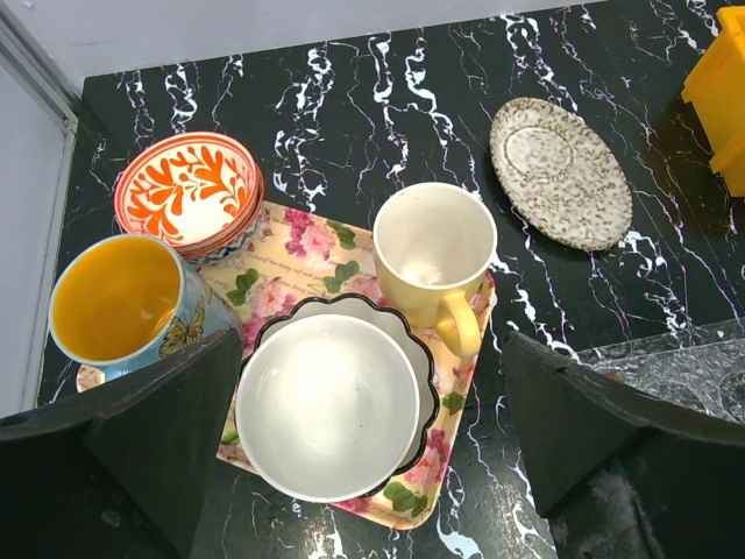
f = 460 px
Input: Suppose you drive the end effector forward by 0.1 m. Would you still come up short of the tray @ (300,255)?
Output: Yes.
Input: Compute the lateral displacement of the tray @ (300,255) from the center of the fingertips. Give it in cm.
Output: Left by 6.5 cm.
